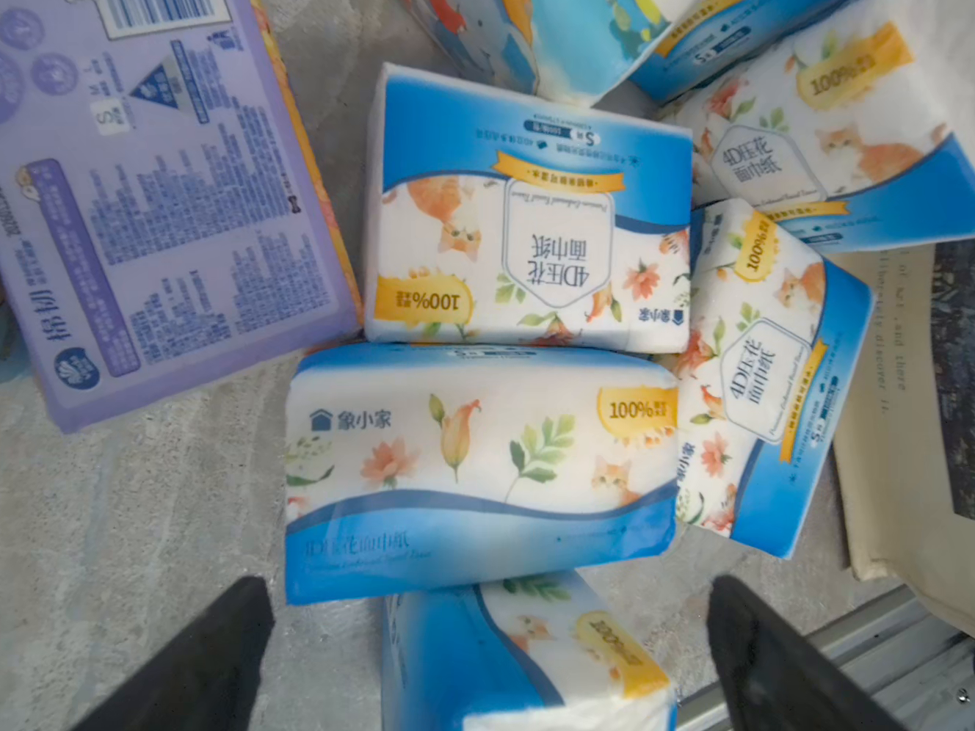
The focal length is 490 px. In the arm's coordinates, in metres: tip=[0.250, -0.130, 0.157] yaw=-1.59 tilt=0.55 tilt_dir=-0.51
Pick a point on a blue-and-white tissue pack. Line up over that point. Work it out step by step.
Blue-and-white tissue pack: at (479, 462)
Spot straight below the gripper: (439, 496)
Gap right in the image ≈ 0.013 m
Gap up in the image ≈ 0.008 m
Image right, in the arm's axes = (cos(yaw), sin(yaw)) = (cos(-1.59), sin(-1.59)) = (-0.019, -1.000)
Image up, in the arm's axes = (-sin(yaw), cos(yaw)) = (1.000, -0.019)
Move = gap right · image right + gap up · image up = 0.013 · (-0.019, -1.000) + 0.008 · (1.000, -0.019) = (0.008, -0.013) m
Goal = tip + move = (0.250, -0.130) + (0.008, -0.013) = (0.258, -0.143) m
Distance to move = √(0.008² + (-0.013)²) = 0.015 m
Lined up already (within 0.02 m)? 0.015 < 0.02, so yes
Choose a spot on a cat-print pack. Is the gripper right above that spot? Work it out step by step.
Cat-print pack: at (527, 199)
Spot straight below the gripper: (439, 496)
Gap right in the image ≈ 0.035 m
Gap up in the image ≈ 0.090 m
Image right, in the arm's axes = (cos(yaw), sin(yaw)) = (cos(-1.59), sin(-1.59)) = (-0.019, -1.000)
Image up, in the arm's axes = (-sin(yaw), cos(yaw)) = (1.000, -0.019)
Move = gap right · image right + gap up · image up = 0.035 · (-0.019, -1.000) + 0.090 · (1.000, -0.019) = (0.089, -0.037) m
Goal = tip + move = (0.250, -0.130) + (0.089, -0.037) = (0.339, -0.167) m
Distance to move = √(0.089² + (-0.037)²) = 0.096 m
Lined up (within 0.02 m)? 0.096 ≥ 0.02, so no
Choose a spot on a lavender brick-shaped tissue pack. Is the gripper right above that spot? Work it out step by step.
Lavender brick-shaped tissue pack: at (92, 53)
Spot straight below the gripper: (439, 496)
Gap right in the image ≈ -0.101 m
Gap up in the image ≈ 0.126 m
Image right, in the arm's axes = (cos(yaw), sin(yaw)) = (cos(-1.59), sin(-1.59)) = (-0.019, -1.000)
Image up, in the arm's axes = (-sin(yaw), cos(yaw)) = (1.000, -0.019)
Move = gap right · image right + gap up · image up = -0.101 · (-0.019, -1.000) + 0.126 · (1.000, -0.019) = (0.128, 0.099) m
Goal = tip + move = (0.250, -0.130) + (0.128, 0.099) = (0.378, -0.031) m
Distance to move = √(0.128² + 0.099²) = 0.162 m
Lined up (within 0.02 m)? 0.162 ≥ 0.02, so no
